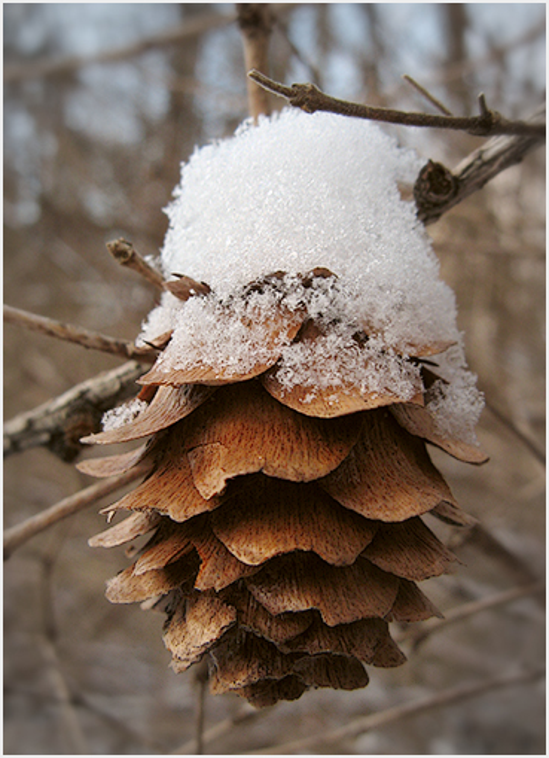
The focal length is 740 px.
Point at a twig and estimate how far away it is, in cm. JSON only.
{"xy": [392, 115], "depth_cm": 8.3}
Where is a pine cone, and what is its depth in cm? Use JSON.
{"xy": [283, 496], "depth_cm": 9.0}
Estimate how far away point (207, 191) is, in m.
0.105
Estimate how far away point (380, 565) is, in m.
0.090
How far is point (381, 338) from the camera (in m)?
0.092
